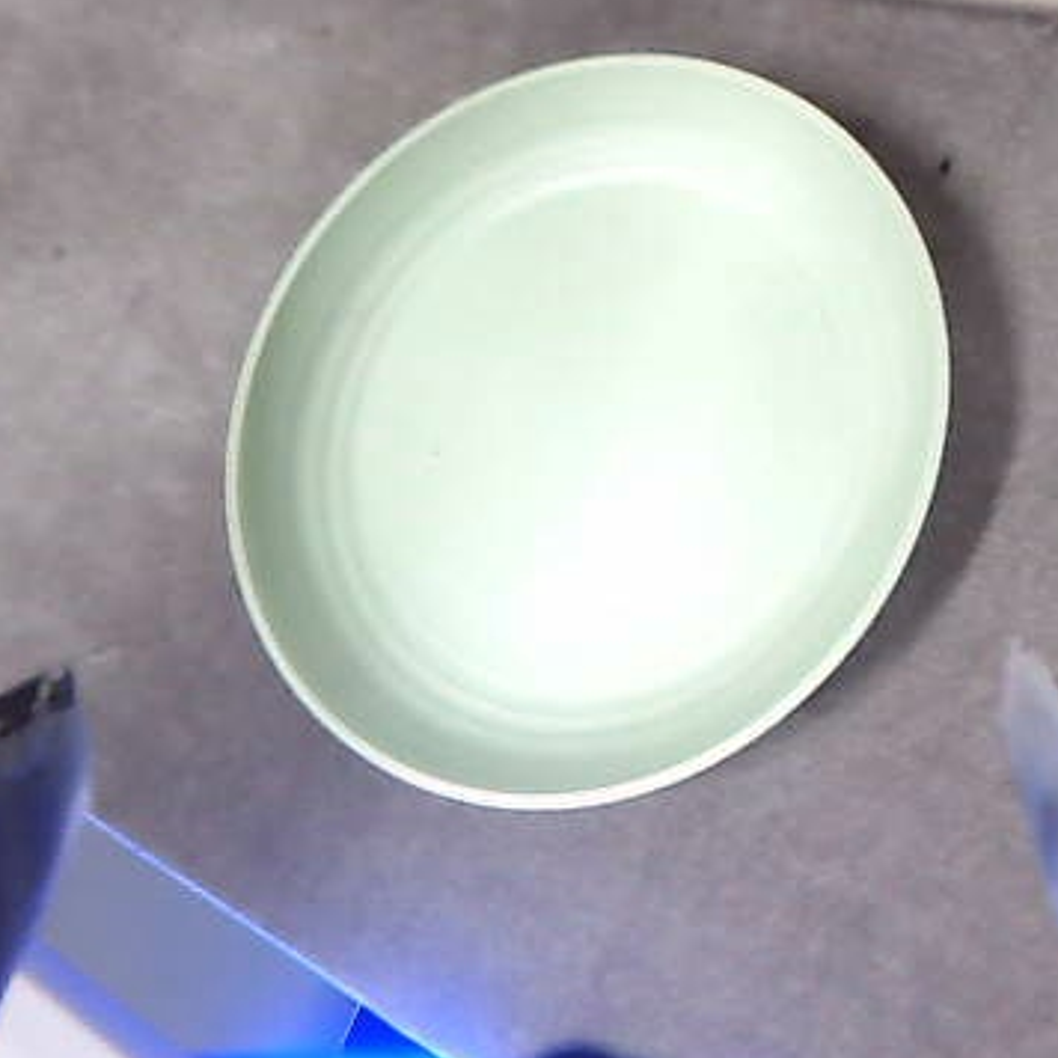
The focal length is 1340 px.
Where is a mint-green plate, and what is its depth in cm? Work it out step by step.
Location: (589, 408)
Opposite edges: (310, 708), (863, 156)
Size in pixels = √((863 - 310)² + (708 - 156)²) = 781 px
Physical size ≈ 19.3 cm
Depth = focal length × physical size / size in pixels = 1340 × 19.3 / 781 = 33.1 cm
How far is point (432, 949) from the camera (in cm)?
33.7
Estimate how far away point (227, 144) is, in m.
0.442
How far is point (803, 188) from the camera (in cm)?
33.4
